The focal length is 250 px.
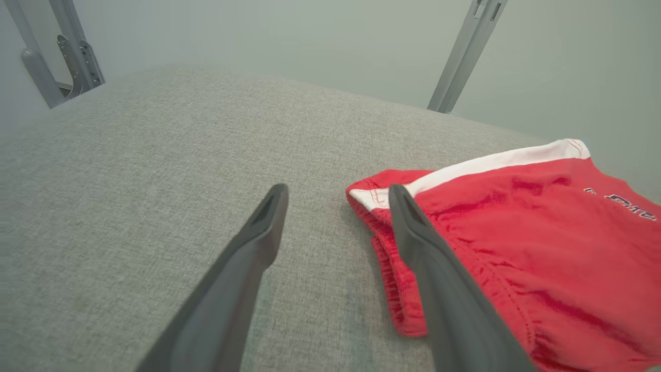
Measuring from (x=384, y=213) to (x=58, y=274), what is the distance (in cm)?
18.0

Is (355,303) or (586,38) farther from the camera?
(586,38)

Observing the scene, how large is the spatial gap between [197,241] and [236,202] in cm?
3.5

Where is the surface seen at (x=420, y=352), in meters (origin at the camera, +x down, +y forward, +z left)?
(0.089, 0.124, -0.045)

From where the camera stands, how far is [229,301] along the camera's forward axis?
61 mm

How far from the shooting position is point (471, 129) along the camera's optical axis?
0.321m

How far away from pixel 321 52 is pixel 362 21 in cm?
11.6

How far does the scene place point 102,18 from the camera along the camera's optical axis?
2.075ft

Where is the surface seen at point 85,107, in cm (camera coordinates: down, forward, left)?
(-7.0, 24.7, 25.4)

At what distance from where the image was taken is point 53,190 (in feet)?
0.532

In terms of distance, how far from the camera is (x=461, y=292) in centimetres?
6.3

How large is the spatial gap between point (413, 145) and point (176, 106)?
249 millimetres

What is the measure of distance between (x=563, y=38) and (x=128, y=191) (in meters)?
0.817

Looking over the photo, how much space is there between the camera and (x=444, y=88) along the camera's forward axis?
0.640 metres

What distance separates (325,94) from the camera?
1.093 ft

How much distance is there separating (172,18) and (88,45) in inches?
11.99

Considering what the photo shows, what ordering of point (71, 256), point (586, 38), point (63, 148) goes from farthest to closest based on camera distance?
point (586, 38), point (63, 148), point (71, 256)

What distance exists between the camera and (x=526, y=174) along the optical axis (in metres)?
0.193

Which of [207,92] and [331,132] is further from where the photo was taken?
[207,92]

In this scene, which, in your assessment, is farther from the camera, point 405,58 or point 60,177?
point 405,58

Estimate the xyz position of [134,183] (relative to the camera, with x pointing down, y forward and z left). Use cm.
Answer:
(0.6, 17.5, 14.1)

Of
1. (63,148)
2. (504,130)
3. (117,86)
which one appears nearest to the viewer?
(63,148)

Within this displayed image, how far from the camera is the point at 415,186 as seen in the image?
6.68 inches
